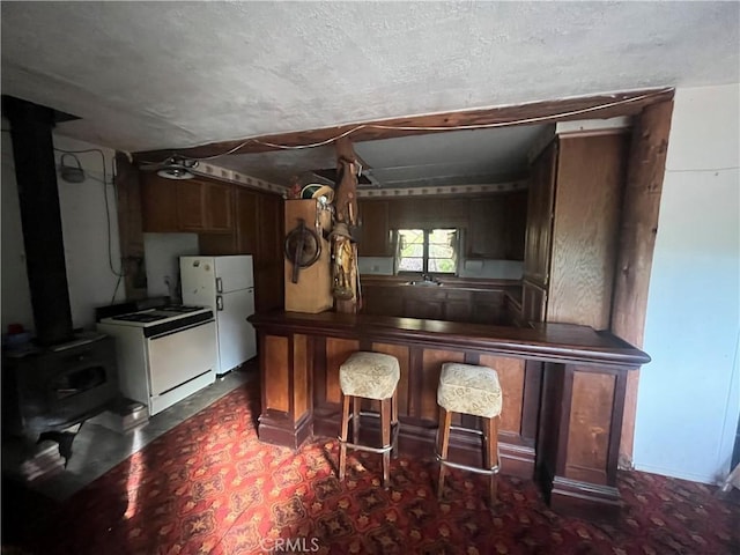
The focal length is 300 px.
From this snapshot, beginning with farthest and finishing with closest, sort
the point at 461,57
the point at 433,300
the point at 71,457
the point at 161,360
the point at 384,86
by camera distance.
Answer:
1. the point at 433,300
2. the point at 161,360
3. the point at 71,457
4. the point at 384,86
5. the point at 461,57

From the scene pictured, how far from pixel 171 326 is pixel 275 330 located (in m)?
1.32

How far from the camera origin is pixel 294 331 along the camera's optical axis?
2105 mm

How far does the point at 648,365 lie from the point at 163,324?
3720 millimetres

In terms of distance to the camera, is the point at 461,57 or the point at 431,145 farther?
the point at 431,145

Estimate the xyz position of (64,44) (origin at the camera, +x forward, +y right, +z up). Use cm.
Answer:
(133, -135, 103)

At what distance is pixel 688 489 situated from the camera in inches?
72.3

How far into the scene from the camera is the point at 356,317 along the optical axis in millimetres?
2176

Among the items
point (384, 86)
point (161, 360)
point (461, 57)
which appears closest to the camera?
point (461, 57)

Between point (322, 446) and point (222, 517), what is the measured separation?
74 cm

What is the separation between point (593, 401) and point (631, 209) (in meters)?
1.23

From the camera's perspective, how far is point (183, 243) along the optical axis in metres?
3.69

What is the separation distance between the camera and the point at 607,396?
5.44ft

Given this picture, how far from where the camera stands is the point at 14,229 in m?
2.22

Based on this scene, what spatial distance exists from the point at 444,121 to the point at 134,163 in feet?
9.94

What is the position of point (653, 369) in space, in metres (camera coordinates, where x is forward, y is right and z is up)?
(1.90, 1.80, -0.58)

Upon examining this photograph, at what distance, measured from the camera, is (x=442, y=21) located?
1.18m

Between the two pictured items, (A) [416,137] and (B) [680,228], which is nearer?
(B) [680,228]

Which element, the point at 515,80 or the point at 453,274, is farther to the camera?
the point at 453,274

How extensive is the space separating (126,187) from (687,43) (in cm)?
415

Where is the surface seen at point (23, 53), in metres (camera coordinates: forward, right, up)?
(1.41, -1.63, 1.05)

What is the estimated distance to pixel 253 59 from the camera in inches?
56.6

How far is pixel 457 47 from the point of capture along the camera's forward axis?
135 centimetres
